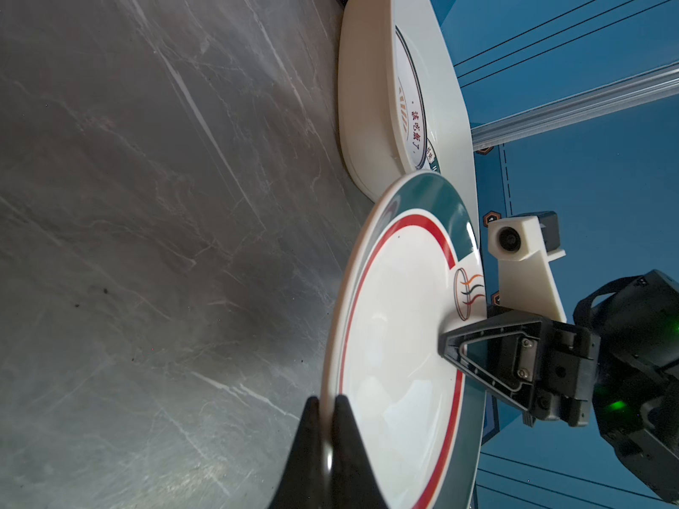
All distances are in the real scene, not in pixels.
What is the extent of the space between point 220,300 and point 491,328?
0.647 feet

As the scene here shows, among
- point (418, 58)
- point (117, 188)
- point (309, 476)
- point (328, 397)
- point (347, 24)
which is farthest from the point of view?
point (418, 58)

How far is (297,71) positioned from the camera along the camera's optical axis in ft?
0.98

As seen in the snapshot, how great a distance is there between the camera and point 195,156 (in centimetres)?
19.5

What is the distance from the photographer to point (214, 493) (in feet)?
0.61

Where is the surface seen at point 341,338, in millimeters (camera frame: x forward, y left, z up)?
(88, 0, -24)

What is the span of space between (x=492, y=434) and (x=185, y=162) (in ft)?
2.81

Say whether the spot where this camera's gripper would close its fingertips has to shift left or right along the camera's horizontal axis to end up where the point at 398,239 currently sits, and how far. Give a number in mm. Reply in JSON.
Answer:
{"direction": "right", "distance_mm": 37}

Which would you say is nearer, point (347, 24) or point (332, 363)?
point (332, 363)

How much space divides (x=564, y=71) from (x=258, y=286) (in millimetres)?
740

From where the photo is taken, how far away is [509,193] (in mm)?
760

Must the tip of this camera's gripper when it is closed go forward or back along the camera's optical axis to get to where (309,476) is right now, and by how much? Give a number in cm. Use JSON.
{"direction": "back", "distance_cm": 3.3}

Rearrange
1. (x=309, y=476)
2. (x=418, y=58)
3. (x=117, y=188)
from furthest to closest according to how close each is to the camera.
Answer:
1. (x=418, y=58)
2. (x=117, y=188)
3. (x=309, y=476)

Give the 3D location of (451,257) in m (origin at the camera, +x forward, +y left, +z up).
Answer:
(0.213, -0.082, -0.002)

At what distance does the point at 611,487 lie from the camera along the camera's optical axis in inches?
23.86

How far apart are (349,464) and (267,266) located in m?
0.19

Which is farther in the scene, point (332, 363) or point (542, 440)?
point (542, 440)

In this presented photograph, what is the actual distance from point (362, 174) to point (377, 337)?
0.779 feet

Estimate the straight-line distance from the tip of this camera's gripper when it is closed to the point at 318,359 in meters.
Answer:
0.20

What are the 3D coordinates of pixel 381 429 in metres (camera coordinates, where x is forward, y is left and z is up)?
(0.146, -0.021, -0.082)

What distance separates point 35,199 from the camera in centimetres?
12.7

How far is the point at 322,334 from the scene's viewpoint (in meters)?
0.29

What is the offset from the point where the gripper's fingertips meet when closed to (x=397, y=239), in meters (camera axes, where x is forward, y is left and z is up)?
(0.061, -0.036, 0.057)

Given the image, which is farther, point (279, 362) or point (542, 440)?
point (542, 440)

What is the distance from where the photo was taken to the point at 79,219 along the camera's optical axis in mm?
139

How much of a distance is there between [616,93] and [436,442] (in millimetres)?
821

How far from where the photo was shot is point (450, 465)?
0.646 feet
